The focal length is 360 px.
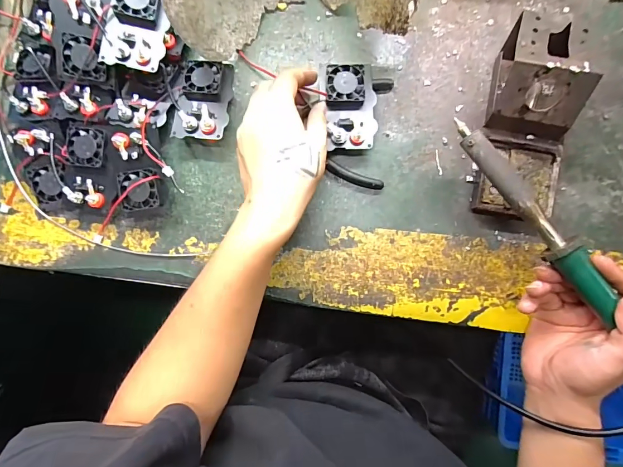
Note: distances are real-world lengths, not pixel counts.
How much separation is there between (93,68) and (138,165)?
0.364 ft

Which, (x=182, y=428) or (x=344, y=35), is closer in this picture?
(x=182, y=428)

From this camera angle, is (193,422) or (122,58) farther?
(122,58)

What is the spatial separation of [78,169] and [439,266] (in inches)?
15.45

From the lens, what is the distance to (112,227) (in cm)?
40.0

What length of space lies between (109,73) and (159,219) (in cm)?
16.4

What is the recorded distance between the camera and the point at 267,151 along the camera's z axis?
0.295 metres

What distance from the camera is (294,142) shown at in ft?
0.959

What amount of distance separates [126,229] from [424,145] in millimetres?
339

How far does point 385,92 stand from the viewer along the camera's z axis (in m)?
0.385

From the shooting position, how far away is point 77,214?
40.3 cm

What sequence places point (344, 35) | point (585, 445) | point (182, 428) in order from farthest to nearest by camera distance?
1. point (344, 35)
2. point (585, 445)
3. point (182, 428)

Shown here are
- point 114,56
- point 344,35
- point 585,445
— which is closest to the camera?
point 585,445

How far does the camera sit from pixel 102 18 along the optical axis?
13.99 inches

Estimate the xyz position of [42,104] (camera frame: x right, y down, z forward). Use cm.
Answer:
(-28.9, -13.8, 38.3)

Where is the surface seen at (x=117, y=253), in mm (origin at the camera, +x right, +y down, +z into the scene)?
(-215, 23, 397)

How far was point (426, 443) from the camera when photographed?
343 millimetres

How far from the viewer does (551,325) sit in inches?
13.44

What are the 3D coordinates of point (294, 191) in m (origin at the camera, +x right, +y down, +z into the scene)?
(-0.014, -0.034, 0.292)

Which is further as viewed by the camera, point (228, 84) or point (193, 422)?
point (228, 84)

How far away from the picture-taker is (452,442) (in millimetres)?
470

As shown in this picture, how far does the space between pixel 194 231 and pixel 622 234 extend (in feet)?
1.448

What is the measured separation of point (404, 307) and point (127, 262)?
30.5 cm
